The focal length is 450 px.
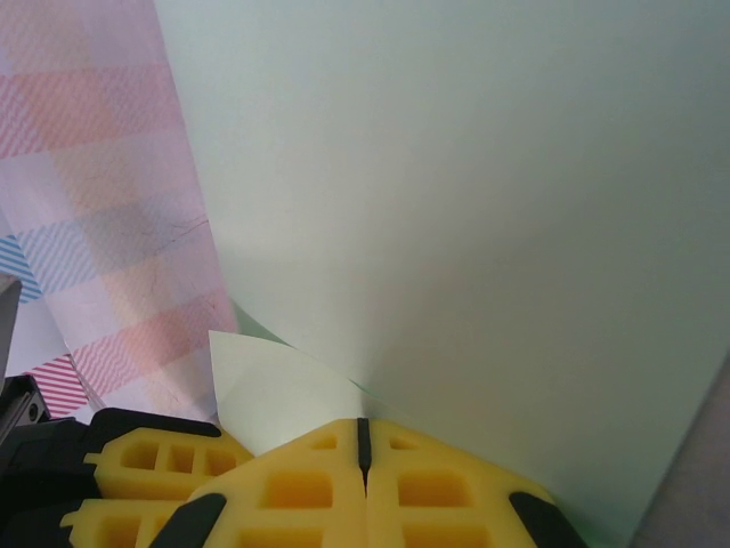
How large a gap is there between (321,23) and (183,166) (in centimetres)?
6.5

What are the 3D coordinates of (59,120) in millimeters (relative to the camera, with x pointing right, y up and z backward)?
(-123, 64, -182)

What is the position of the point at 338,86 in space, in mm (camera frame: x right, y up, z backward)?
(-3, 27, -63)

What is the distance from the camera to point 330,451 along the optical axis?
0.075 m

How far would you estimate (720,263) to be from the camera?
0.040 meters

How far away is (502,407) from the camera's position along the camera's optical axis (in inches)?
2.53

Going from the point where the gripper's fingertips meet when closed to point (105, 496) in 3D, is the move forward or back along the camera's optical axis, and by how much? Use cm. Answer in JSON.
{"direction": "forward", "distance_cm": 3.0}

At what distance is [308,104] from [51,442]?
4.83 inches

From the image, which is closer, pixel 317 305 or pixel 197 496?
pixel 197 496

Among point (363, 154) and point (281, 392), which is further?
point (281, 392)

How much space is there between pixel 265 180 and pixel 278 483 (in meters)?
0.053

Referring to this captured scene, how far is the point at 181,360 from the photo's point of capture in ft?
0.607

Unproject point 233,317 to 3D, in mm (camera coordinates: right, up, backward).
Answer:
(-35, -12, -125)

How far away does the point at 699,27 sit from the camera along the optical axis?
0.115ft

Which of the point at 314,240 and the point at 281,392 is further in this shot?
the point at 281,392

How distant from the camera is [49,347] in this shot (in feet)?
1.961

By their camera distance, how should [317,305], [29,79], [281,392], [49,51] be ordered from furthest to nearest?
1. [29,79]
2. [49,51]
3. [281,392]
4. [317,305]

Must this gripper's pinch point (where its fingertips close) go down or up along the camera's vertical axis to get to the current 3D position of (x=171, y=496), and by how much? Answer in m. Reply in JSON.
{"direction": "down", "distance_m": 0.028}

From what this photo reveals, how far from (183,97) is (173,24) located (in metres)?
0.014

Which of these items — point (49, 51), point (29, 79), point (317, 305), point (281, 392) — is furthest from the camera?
point (29, 79)

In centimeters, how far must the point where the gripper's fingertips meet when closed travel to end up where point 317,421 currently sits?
1.7

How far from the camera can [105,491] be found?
123 mm

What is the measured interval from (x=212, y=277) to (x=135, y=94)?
2.06 inches

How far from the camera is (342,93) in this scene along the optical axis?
0.206 ft

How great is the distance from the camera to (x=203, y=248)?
0.124 metres

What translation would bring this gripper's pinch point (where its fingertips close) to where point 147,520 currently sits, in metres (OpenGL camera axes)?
(-0.056, -0.028, -0.022)
